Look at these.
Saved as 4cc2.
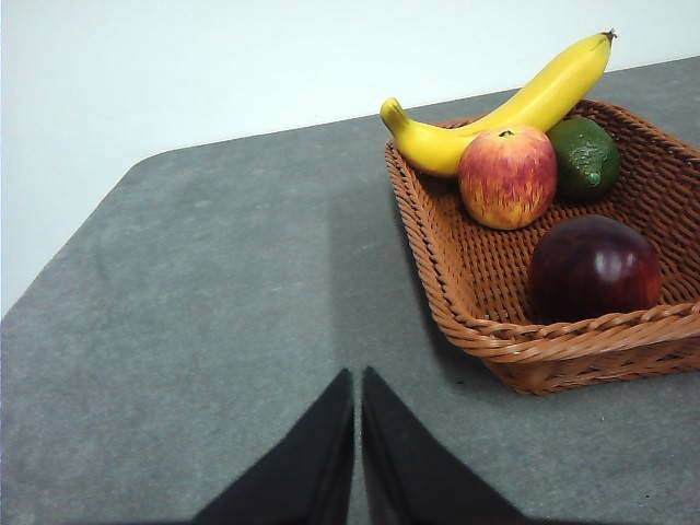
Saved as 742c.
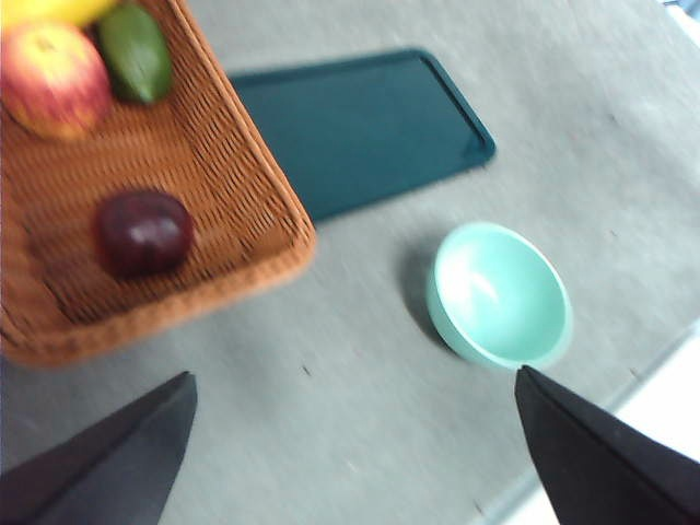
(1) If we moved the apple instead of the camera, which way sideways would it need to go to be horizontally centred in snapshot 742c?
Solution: right
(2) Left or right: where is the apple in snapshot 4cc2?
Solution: right
